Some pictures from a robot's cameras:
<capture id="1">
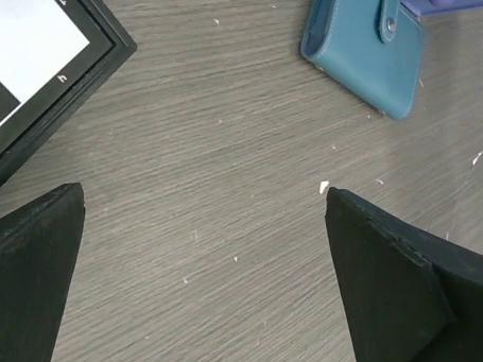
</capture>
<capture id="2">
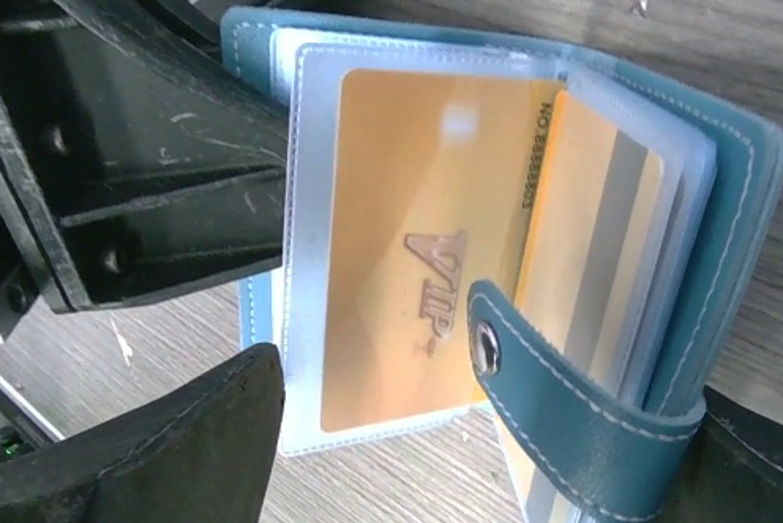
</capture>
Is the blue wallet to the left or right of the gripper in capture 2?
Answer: Right
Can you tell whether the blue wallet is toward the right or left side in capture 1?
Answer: Right
